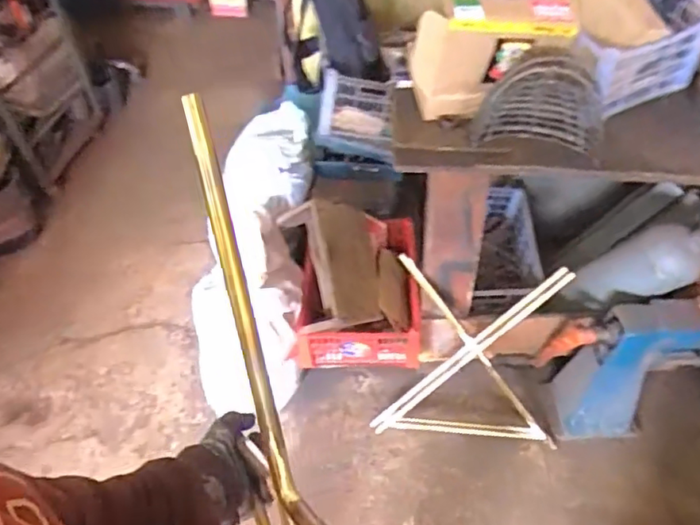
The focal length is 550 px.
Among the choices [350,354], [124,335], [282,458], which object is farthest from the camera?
[124,335]

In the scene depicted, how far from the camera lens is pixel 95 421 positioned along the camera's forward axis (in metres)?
1.455

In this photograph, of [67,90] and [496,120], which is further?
[67,90]

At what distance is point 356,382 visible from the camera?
4.924 feet

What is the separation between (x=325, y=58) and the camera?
1.588 metres

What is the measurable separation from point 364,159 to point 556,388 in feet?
2.655

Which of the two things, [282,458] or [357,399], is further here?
[357,399]

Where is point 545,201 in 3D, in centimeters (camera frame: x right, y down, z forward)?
(63.3, -19.6, 173.8)

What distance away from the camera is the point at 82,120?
1849 millimetres

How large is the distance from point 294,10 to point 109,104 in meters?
0.878

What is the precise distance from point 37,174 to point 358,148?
0.971 meters

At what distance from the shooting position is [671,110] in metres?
1.142

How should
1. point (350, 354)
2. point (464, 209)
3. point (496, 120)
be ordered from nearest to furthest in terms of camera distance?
1. point (496, 120)
2. point (464, 209)
3. point (350, 354)

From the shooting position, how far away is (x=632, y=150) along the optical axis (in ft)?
3.673

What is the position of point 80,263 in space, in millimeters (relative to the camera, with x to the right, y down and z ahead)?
(-825, 2, 1763)

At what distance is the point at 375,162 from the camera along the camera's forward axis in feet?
5.021

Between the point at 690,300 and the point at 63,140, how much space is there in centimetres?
186.1

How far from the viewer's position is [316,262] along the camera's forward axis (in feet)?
4.203

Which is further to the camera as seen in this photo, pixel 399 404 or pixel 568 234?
pixel 568 234

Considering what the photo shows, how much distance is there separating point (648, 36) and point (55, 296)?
165.0cm

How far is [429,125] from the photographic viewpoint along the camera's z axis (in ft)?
3.823

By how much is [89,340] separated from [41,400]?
7.22 inches

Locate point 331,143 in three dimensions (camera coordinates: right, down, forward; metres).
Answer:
(-0.049, -0.330, 1.520)
